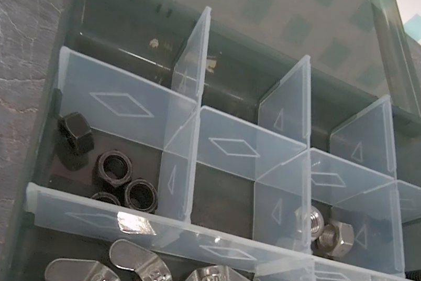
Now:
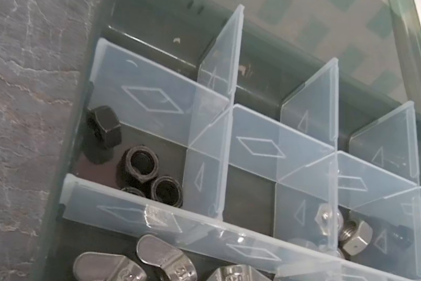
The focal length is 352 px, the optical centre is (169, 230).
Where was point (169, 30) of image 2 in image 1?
[140, 34]
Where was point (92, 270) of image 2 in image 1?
[64, 277]
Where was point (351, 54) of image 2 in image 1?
[335, 49]
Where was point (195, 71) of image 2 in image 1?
[170, 73]
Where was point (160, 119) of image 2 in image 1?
[132, 124]
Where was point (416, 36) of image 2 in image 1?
[397, 29]
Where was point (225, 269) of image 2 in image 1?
[202, 270]
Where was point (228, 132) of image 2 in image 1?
[195, 135]
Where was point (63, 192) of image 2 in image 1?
[28, 201]
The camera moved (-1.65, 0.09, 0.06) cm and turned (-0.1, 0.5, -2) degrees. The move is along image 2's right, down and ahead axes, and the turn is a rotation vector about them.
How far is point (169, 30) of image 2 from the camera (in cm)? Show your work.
Match in image 1: (140, 34)
Lens distortion: small, but non-square pixels can throw off triangulation
Depth ≈ 22.7 cm
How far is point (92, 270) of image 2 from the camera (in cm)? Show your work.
Match in image 1: (64, 277)
Lens distortion: small
With the camera's turn undone = (64, 277) rotated by (0.1, -0.5, 2) degrees = (59, 273)
Disparity in x = 59 − 92 = -33 px
Pixels from centre = 59 − 169 = -110 px
Depth = (focal length × move right − pixels from centre × move ahead) ÷ disparity = (352 × (-1.65) − (-110) × 0.06) ÷ (-33) = (-580.8 − (-6.6)) ÷ (-33) = -574.2 ÷ (-33) = 17.4 cm
